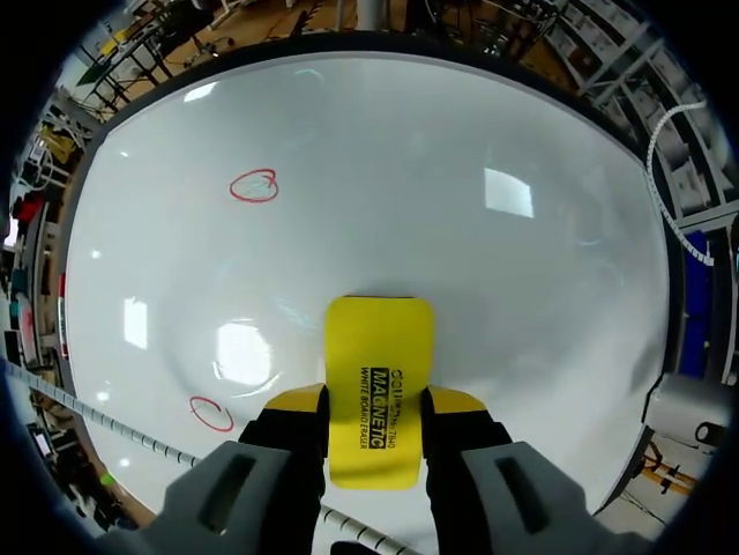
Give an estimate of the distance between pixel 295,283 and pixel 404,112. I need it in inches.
about 5.5 in
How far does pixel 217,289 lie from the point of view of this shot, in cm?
about 13.2 cm
